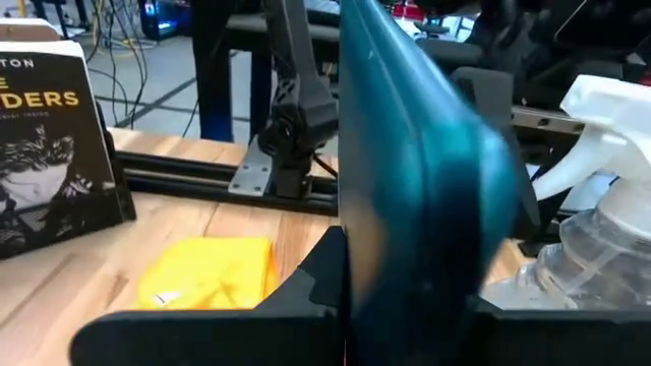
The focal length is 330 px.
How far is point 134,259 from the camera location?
0.360 meters

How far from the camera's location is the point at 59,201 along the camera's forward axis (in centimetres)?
34.0

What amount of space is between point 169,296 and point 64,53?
22.0 cm

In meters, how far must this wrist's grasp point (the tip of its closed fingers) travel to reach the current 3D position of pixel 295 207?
0.358

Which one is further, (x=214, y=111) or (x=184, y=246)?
(x=214, y=111)

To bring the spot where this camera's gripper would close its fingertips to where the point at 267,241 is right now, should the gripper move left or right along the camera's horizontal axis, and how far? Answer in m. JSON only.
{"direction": "left", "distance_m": 0.081}

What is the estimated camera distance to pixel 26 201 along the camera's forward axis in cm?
32.1

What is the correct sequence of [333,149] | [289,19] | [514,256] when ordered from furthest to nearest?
[333,149] → [514,256] → [289,19]

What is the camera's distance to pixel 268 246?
1.224ft

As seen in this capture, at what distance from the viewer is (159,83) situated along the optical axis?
2682 millimetres

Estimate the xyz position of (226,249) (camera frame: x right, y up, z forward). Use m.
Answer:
(-0.110, -0.068, 0.355)

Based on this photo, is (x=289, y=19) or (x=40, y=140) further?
(x=289, y=19)

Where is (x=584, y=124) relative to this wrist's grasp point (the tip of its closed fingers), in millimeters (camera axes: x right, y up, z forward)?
(139, 55, 80)

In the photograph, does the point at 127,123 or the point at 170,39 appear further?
the point at 170,39

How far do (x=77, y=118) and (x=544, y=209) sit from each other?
56.1cm

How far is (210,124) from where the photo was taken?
0.746 metres

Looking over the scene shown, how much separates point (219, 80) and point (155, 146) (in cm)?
21.8

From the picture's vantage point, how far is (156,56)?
10.829 feet

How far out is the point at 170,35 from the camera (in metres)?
3.563

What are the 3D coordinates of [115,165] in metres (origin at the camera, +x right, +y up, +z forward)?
(-0.237, 0.024, 0.364)

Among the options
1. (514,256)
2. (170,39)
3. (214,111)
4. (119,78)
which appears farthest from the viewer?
(170,39)

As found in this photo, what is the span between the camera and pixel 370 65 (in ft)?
0.226

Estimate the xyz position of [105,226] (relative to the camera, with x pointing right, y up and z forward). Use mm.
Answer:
(-264, -47, 387)

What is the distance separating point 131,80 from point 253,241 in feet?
9.588

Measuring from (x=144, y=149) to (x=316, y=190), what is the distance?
0.302 meters

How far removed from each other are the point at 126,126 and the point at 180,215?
2.012m

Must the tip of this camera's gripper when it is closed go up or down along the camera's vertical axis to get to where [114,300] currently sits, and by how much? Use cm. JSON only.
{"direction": "down", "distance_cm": 9.1}
